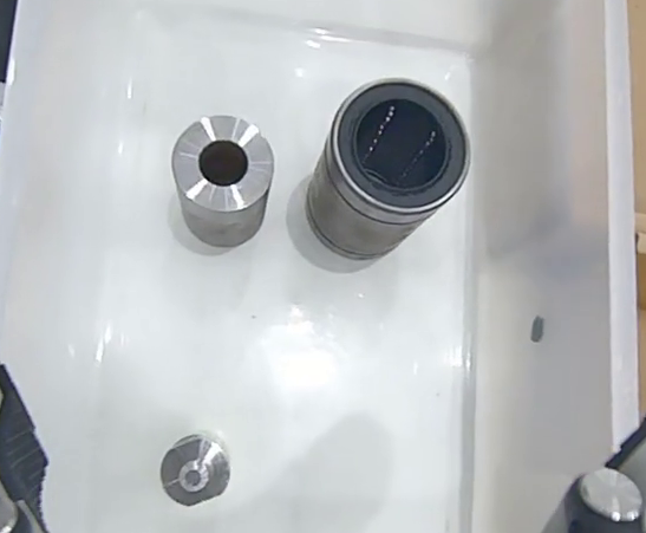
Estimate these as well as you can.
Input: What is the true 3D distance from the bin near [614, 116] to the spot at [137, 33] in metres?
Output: 0.212
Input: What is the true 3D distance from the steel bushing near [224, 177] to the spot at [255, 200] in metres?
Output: 0.023
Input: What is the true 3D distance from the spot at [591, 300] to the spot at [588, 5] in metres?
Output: 0.110
